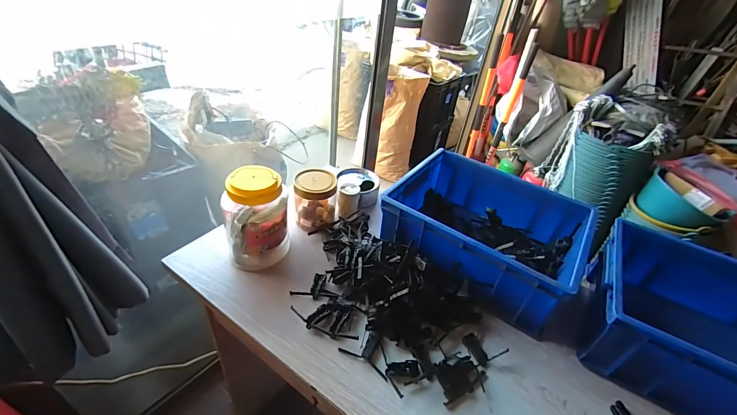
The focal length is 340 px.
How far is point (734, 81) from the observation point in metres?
1.711

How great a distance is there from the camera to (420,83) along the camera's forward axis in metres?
1.938

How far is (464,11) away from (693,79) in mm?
1438

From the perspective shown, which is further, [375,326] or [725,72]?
[725,72]

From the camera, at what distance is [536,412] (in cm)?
46.9

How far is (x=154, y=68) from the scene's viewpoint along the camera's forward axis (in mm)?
874

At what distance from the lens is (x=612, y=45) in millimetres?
1933

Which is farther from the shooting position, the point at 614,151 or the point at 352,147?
the point at 352,147

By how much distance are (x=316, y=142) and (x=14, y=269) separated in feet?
7.575

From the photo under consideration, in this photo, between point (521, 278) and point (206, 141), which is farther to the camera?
point (206, 141)

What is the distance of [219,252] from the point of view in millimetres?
624

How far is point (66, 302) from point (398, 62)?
2.007 m

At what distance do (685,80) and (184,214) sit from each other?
269.0cm

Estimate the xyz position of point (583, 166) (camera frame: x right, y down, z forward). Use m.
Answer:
(0.923, -0.175, 1.451)

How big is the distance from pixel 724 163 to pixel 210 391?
222.8 cm

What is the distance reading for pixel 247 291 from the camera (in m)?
0.577

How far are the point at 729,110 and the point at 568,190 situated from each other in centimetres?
109.5

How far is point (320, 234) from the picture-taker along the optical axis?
689 mm

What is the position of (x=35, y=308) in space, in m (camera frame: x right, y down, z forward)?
(-0.475, 0.145, 0.483)

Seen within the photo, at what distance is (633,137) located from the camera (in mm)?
1340

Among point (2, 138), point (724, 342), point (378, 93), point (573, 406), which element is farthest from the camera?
point (378, 93)

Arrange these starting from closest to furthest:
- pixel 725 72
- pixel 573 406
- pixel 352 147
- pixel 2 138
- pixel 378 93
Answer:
pixel 2 138 < pixel 573 406 < pixel 378 93 < pixel 725 72 < pixel 352 147

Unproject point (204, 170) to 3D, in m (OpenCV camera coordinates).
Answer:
(-0.566, -0.127, 1.167)
